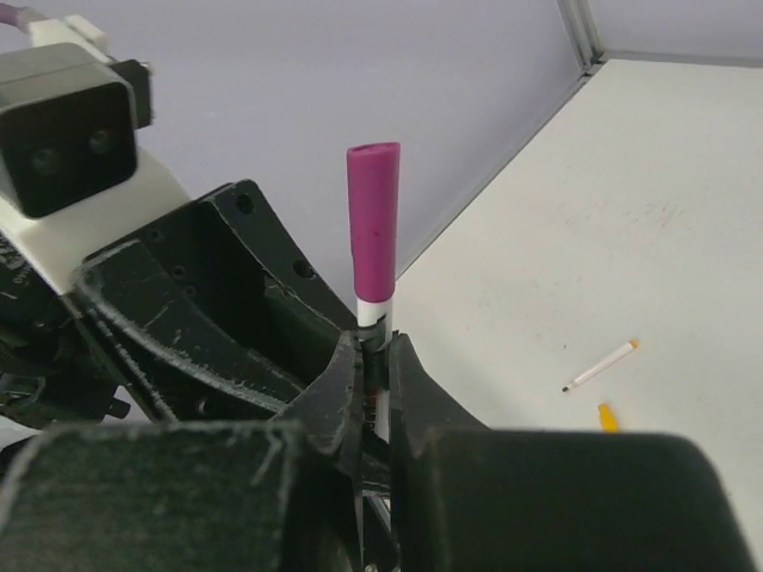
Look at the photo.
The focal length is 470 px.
Measured across, the short purple plastic cap at (372, 163) comes to 1.1 cm.
